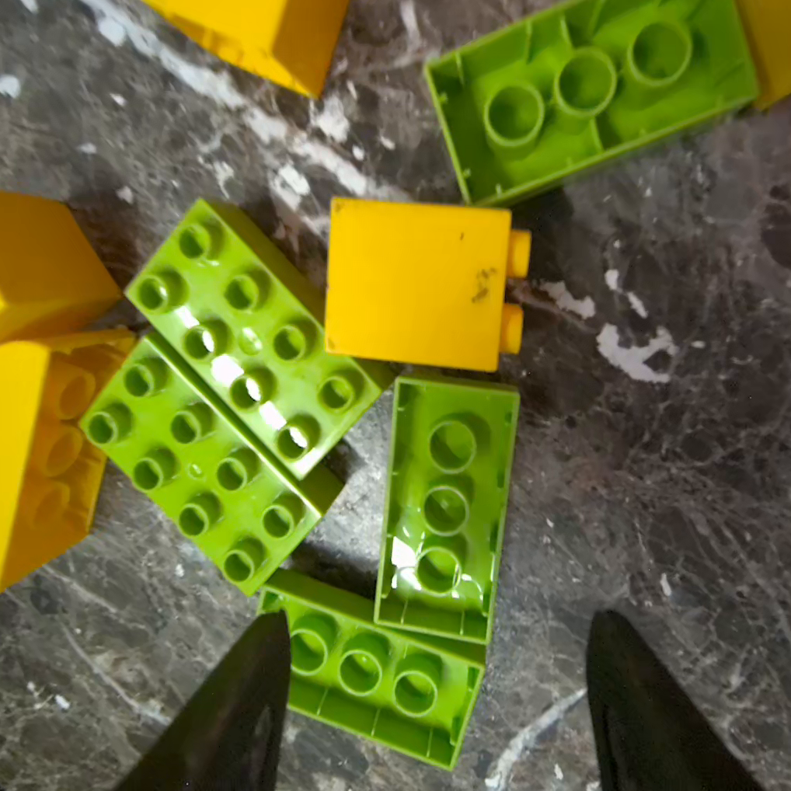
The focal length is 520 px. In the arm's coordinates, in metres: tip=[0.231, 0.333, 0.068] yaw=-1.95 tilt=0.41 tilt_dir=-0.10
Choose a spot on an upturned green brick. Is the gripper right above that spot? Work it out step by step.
Upturned green brick: pixel (380, 682)
Spot straight below the gripper: (455, 530)
Error right in the image ≈ -0.020 m
Error up in the image ≈ -0.044 m
Image right, in the arm's axes = (cos(yaw), sin(yaw)) = (cos(-1.95), sin(-1.95)) = (-0.370, -0.929)
Image up, in the arm's axes = (-sin(yaw), cos(yaw)) = (0.929, -0.370)
Move = error right · image right + error up · image up = -0.020 · (-0.370, -0.929) + (-0.044) · (0.929, -0.370) = (-0.033, 0.035) m
Goal = tip + move = (0.231, 0.333) + (-0.033, 0.035) = (0.198, 0.368) m
Distance to move = √((-0.033)² + 0.035²) = 0.048 m
Lined up (within 0.02 m)? 0.048 ≥ 0.02, so no
